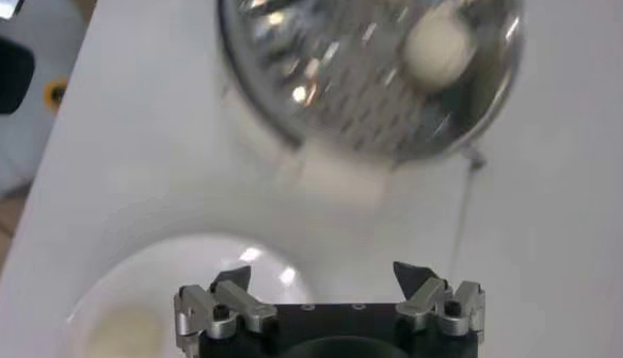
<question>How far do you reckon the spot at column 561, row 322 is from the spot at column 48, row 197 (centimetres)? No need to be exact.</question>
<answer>Roughly 68 centimetres</answer>
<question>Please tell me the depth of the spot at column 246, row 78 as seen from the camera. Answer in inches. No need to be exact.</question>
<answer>Roughly 13 inches</answer>
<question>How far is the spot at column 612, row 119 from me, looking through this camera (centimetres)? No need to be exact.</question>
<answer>Roughly 52 centimetres</answer>
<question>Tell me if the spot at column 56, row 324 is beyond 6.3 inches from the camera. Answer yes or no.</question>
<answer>Yes</answer>
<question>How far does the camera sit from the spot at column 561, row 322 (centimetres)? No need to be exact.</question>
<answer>Roughly 48 centimetres</answer>
